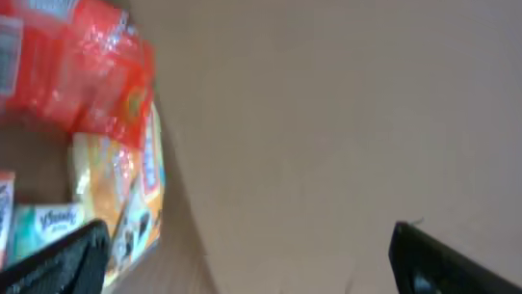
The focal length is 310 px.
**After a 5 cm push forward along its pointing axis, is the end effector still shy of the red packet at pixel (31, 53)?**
Yes.

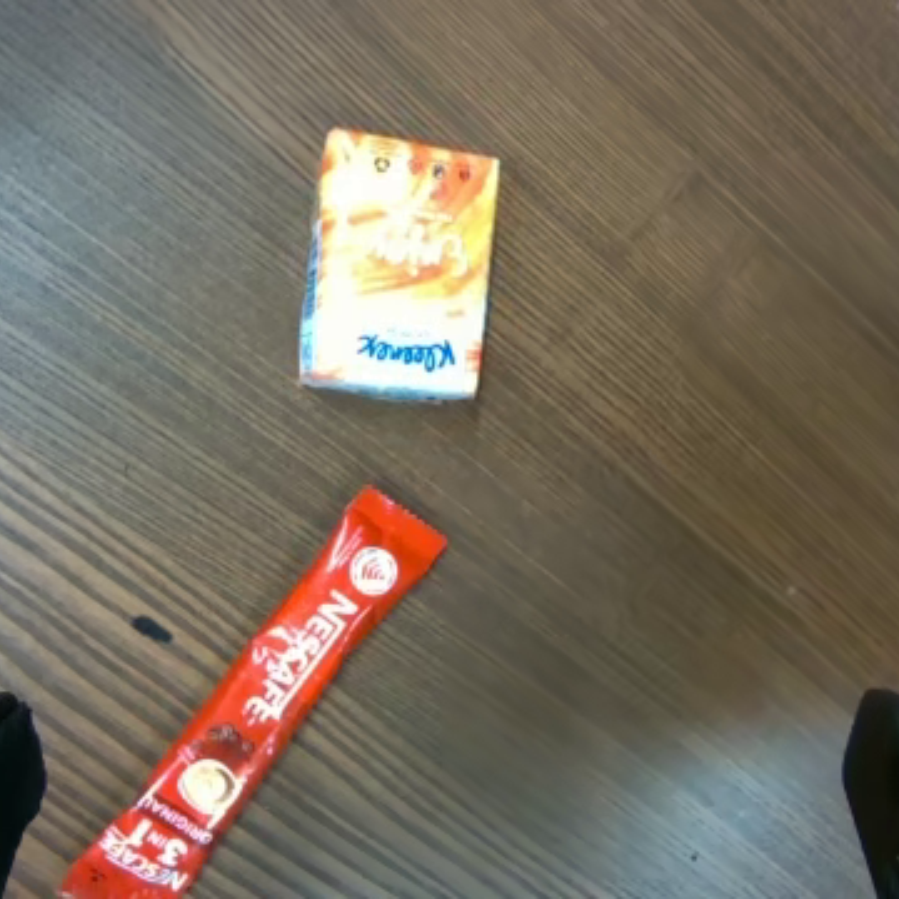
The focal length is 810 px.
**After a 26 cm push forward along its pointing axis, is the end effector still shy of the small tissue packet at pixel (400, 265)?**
No.

